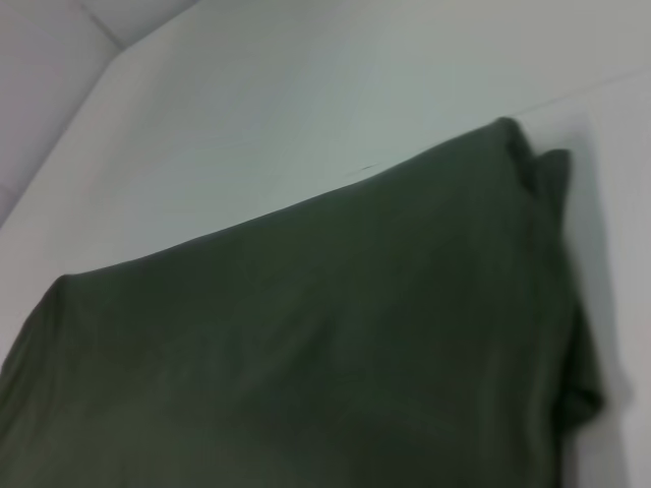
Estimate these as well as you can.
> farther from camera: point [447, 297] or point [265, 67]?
point [265, 67]
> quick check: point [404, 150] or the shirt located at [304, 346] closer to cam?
shirt located at [304, 346]
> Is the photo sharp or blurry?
The photo is rather blurry, with soft edges and little fine detail.
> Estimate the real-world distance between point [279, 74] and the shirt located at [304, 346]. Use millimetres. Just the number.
382
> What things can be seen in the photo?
A piece of dark green fabric and a pale surface
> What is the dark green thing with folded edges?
A piece of cloth, possibly a garment
